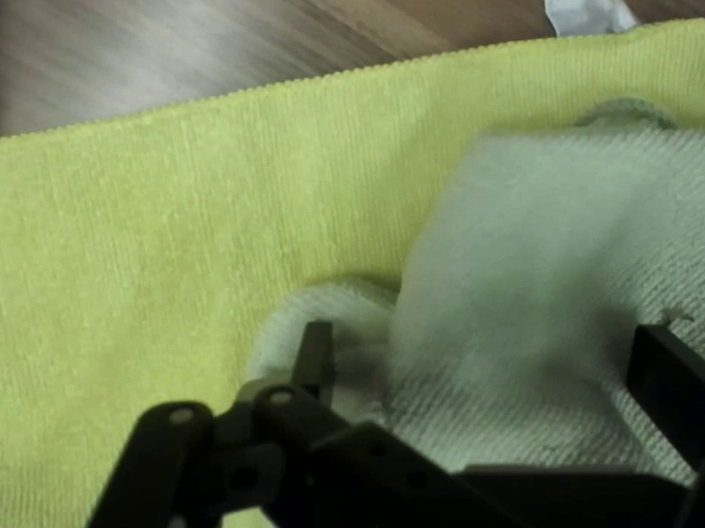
**Question:** Is the pale green cloth at (573, 218) nearer to the camera than the yellow cloth at (193, 240), or the other way round? Return JSON.
**Answer:** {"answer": "pale green cloth"}

**Question:** Guess how far the spot at pixel (162, 476) is from the lens. Report lengths in centimetres. Roughly is fine. Return JSON.
**Answer:** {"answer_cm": 9}

**Question:** Depth comparison between the spot at pixel (295, 260) and the spot at pixel (583, 491): which is farther? Return JSON.
**Answer:** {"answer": "spot at pixel (295, 260)"}

**Question:** Next, the distance between the pale green cloth at (573, 218) and the yellow cloth at (193, 240). Report lengths in centimetres. Roughly is fine. Return JSON.
**Answer:** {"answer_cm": 11}

**Question:** Compute the depth of the spot at pixel (605, 100) in camera coordinates. Report lengths in centimetres. Roughly is fine. Return JSON.
**Answer:** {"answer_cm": 17}

